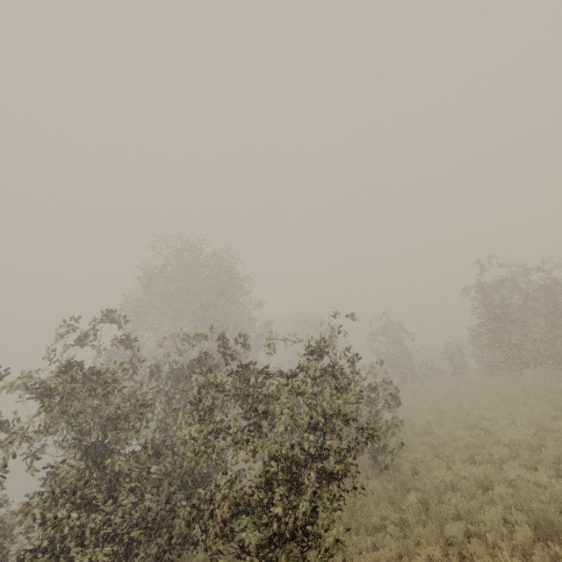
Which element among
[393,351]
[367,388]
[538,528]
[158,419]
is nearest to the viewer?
[538,528]

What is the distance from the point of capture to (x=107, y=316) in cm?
855

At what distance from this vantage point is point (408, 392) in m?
24.1

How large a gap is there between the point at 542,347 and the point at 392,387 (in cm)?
993

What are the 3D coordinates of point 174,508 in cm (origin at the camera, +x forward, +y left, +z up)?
(791, 300, -641)

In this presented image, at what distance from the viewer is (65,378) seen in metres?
6.65

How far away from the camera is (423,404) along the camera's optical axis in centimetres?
1884

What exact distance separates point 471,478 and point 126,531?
9.44 metres

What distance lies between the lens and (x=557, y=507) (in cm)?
596

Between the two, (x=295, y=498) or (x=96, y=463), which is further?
(x=96, y=463)

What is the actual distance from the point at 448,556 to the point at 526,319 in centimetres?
1461

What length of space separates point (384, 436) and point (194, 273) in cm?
1666

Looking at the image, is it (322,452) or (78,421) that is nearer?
(322,452)

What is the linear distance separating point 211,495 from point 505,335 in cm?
1663

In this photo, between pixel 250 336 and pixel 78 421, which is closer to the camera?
pixel 78 421

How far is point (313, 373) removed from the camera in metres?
6.56

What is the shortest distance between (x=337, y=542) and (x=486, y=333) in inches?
620

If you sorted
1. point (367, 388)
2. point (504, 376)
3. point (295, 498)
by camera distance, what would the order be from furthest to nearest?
point (504, 376)
point (367, 388)
point (295, 498)

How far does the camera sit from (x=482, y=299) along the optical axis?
18.9 m

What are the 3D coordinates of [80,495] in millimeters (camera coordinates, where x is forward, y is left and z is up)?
(5918, 4226, -4522)

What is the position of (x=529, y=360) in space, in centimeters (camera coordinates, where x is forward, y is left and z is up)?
(1471, -1299, -416)

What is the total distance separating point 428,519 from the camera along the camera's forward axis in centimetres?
708

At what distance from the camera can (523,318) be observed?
50.8 feet
